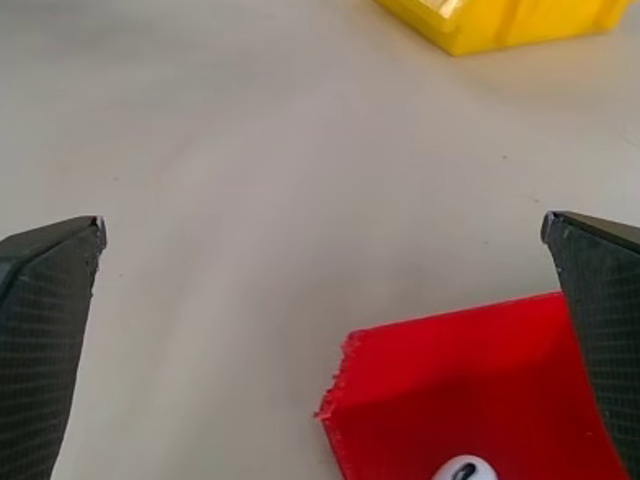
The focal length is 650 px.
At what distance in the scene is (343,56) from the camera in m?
0.362

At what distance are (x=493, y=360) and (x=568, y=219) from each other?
109mm

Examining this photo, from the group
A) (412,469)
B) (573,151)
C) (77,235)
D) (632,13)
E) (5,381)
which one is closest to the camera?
(5,381)

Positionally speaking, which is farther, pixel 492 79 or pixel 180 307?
pixel 492 79

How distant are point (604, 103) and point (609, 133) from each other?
33mm

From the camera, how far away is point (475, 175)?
0.288m

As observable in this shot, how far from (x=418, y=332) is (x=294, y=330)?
47mm

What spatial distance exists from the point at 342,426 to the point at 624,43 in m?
0.366

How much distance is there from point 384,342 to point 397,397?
0.097ft

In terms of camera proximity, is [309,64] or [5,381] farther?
[309,64]

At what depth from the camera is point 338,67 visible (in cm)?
35.0

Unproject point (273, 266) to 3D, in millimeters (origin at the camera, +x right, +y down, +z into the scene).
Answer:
(-17, 9, 229)

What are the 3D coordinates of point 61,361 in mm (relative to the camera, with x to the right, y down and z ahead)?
(-33, 15, 82)

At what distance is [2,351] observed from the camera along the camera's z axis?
6.6 centimetres

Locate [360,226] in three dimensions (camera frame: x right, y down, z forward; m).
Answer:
(0.015, -0.006, 0.251)

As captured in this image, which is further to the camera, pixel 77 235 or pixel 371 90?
pixel 371 90

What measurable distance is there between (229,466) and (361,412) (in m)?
0.041

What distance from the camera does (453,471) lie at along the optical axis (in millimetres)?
171

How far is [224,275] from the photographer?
22.2cm

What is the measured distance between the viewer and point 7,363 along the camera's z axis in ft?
0.220

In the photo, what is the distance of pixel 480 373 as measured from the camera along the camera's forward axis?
0.203m

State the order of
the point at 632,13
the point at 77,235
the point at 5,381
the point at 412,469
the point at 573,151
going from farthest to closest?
the point at 632,13 > the point at 573,151 > the point at 412,469 > the point at 77,235 > the point at 5,381

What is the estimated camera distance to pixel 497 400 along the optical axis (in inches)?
7.80
